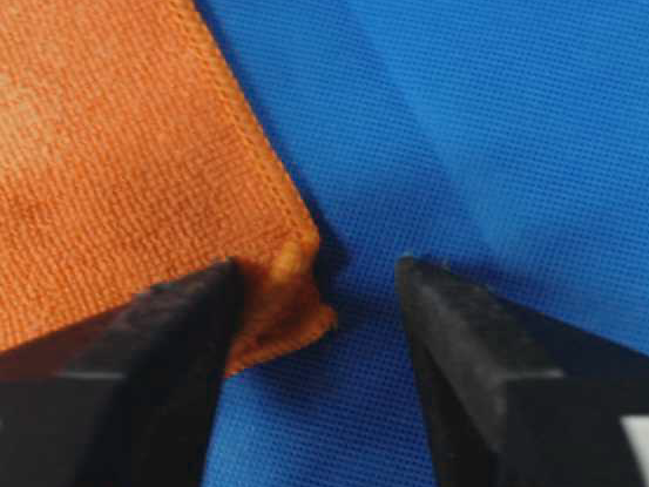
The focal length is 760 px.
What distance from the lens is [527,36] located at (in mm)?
181

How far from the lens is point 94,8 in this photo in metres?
0.187

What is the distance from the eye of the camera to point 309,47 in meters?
0.186

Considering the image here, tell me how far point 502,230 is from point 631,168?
0.107 feet

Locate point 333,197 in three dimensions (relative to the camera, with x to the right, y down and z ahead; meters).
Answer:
(0.002, -0.011, 0.180)

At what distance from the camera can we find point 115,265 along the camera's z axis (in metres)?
0.184

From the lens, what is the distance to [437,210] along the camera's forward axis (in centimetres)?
17.7

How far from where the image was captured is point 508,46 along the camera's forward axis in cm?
18.1

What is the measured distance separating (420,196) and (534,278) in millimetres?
32

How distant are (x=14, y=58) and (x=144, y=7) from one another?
34mm

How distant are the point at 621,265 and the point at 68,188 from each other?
0.128 metres

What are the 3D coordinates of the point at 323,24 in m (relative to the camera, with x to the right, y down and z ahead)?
(0.000, -0.053, 0.186)

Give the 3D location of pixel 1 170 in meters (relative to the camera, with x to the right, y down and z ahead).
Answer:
(-0.076, -0.017, 0.181)

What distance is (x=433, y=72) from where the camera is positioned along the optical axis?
18.2cm

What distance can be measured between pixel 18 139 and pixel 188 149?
0.136ft

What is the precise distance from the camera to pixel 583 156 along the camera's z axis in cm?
17.5

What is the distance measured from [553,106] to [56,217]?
0.389 feet

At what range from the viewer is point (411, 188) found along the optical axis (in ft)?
0.585
